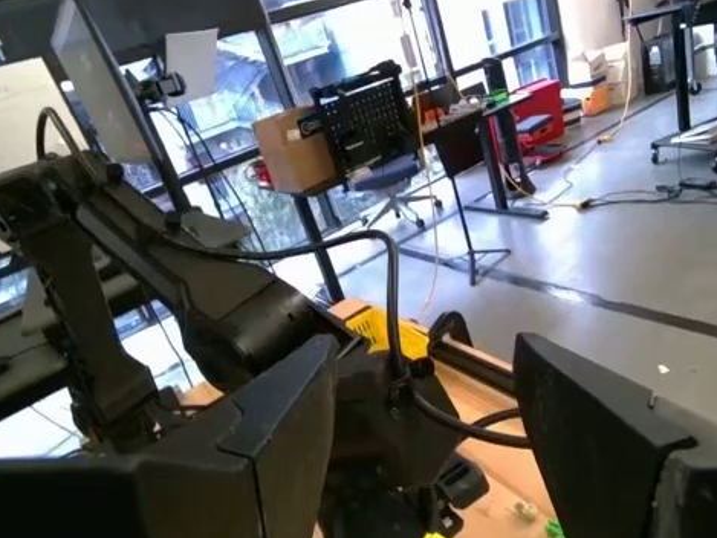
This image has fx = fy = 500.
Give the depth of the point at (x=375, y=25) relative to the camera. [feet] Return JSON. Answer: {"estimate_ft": 12.6}
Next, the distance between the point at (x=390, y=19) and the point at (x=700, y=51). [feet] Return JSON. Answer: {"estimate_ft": 8.5}
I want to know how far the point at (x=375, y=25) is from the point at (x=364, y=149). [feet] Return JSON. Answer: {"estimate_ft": 6.6}
